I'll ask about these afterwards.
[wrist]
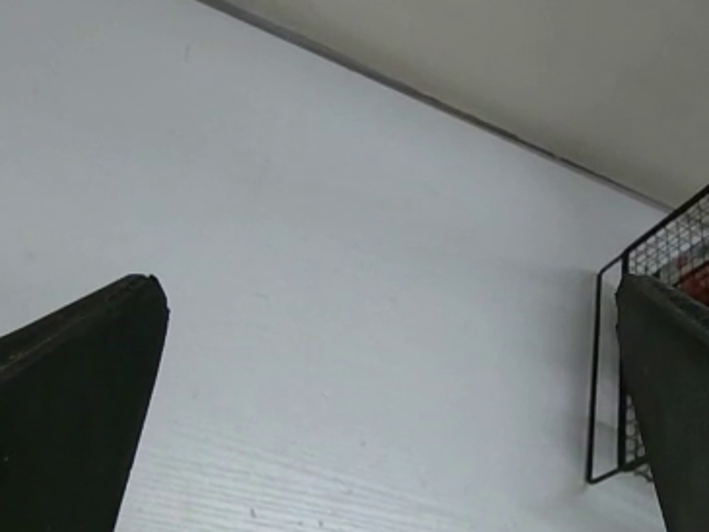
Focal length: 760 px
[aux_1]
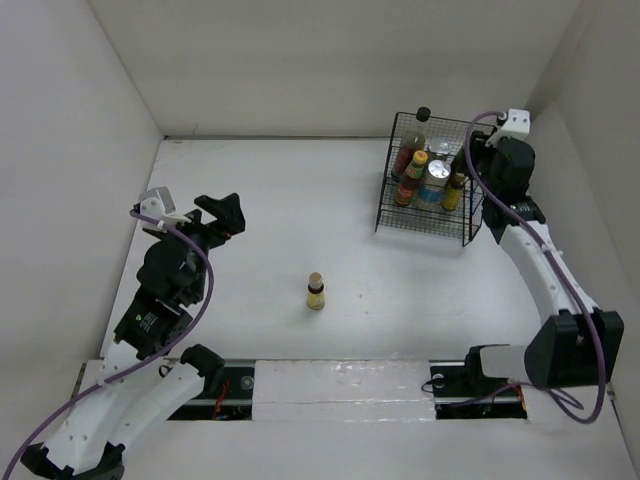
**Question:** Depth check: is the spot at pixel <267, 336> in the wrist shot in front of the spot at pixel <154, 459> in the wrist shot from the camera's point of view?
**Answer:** No.

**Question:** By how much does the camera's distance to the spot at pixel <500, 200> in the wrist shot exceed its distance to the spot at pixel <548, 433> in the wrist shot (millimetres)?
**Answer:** 117 millimeters.

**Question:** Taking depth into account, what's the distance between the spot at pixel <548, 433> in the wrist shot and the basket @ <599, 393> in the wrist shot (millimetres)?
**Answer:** 76 millimeters.

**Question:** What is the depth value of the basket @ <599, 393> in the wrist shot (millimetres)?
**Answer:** 639 millimeters.

